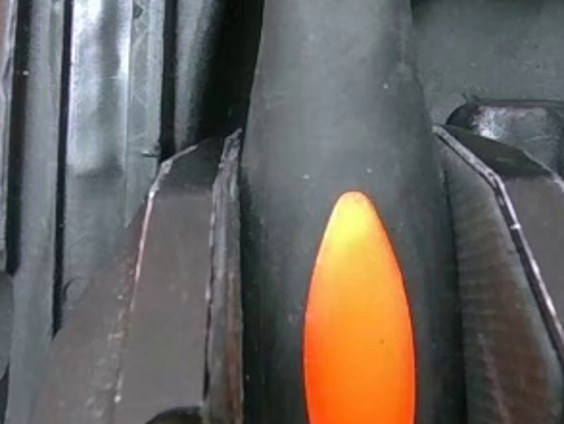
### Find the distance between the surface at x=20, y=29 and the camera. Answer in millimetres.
Approximately 96 millimetres

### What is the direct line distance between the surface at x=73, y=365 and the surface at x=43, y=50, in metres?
Approximately 0.048 metres

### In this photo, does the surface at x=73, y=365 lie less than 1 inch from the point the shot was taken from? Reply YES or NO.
NO

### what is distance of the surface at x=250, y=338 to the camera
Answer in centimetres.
Approximately 7.9 centimetres

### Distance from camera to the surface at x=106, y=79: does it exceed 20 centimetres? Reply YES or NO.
NO

